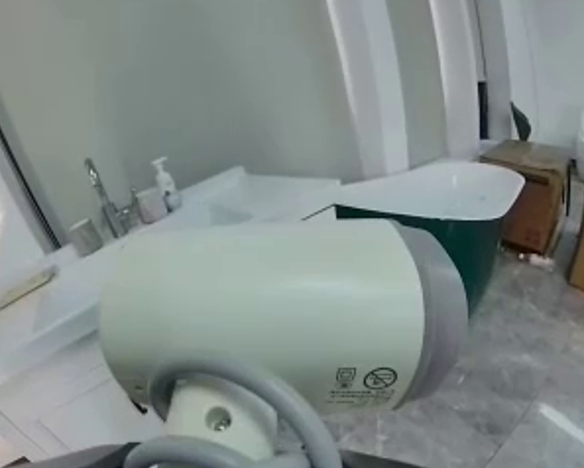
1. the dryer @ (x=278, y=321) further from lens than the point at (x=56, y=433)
Nope
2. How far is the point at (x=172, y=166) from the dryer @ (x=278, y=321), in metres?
1.186 metres
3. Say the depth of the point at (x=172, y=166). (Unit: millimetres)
1137 millimetres
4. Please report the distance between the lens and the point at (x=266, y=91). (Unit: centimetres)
133.7 centimetres
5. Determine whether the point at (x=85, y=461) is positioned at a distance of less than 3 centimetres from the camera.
Nope
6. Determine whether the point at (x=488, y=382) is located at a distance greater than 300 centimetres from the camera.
Nope
